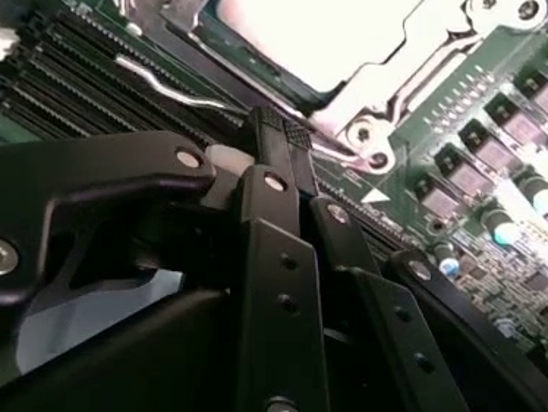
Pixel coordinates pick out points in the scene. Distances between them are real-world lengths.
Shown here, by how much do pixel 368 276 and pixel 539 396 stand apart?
3.3 cm

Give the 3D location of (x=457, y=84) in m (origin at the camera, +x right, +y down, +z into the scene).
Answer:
(0.051, -0.034, 0.164)

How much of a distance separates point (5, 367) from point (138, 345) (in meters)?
0.017

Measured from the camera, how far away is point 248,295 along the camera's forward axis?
0.084m

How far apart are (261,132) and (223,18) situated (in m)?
0.031

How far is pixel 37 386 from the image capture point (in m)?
0.064

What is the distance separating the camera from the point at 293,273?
94 millimetres

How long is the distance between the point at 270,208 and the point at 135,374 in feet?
0.158

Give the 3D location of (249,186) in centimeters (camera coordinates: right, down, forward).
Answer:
(-0.5, -0.4, 11.6)

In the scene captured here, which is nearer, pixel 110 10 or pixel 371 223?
pixel 110 10

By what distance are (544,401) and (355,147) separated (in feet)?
0.283

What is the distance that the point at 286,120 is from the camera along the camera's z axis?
153 mm

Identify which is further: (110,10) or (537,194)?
(537,194)

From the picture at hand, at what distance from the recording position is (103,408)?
66 mm

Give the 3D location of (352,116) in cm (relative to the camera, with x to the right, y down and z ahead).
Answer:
(2.1, -2.5, 16.1)

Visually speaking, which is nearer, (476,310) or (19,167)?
(19,167)

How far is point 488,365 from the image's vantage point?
10.4 cm

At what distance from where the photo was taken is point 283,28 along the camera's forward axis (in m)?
0.145

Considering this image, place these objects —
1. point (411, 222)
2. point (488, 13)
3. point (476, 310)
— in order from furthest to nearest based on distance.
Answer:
point (411, 222), point (488, 13), point (476, 310)

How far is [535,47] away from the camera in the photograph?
15.9cm

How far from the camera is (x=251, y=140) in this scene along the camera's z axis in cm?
14.5

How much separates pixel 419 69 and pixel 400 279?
6.4 centimetres

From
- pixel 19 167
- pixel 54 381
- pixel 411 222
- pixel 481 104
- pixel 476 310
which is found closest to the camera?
pixel 54 381
